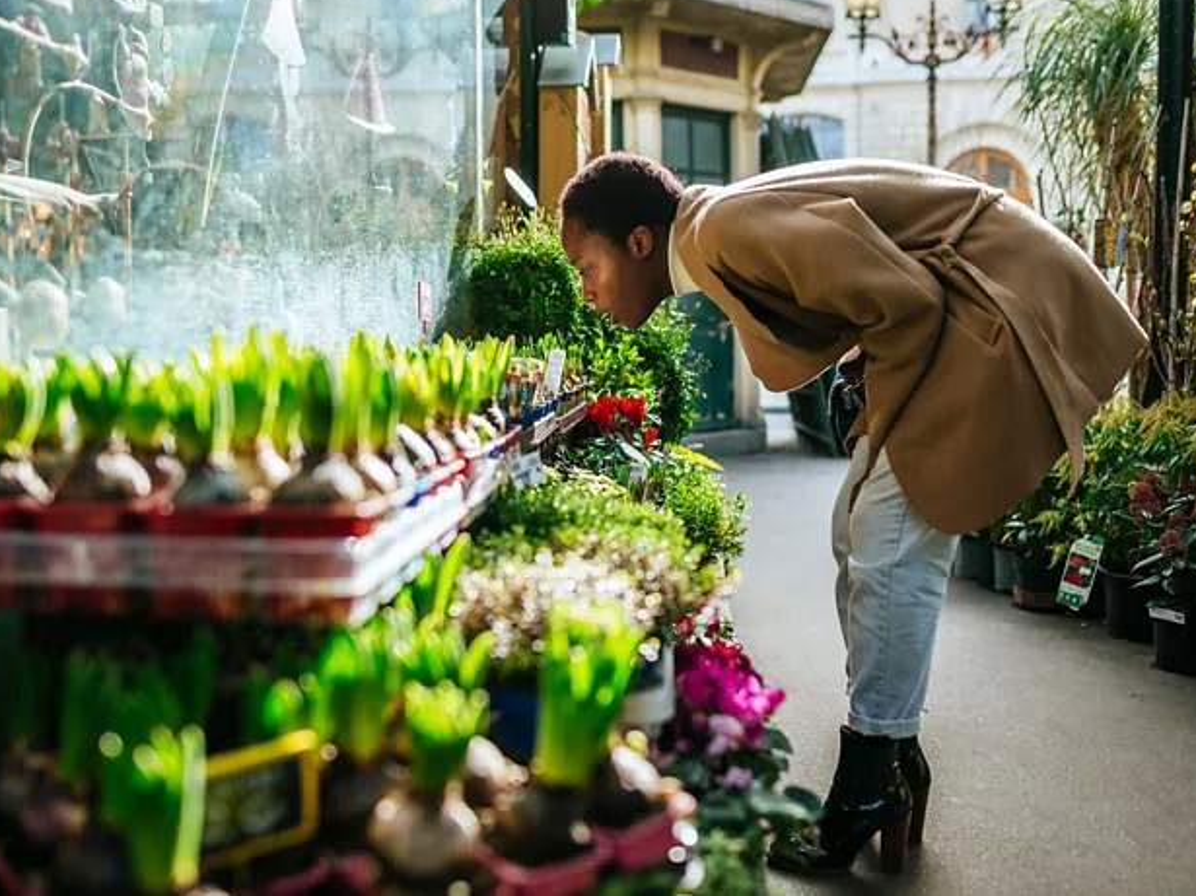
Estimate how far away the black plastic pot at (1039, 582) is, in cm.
587.5
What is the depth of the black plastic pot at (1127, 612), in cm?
532.0
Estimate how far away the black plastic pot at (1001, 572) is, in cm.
622.3
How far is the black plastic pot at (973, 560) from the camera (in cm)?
654.7
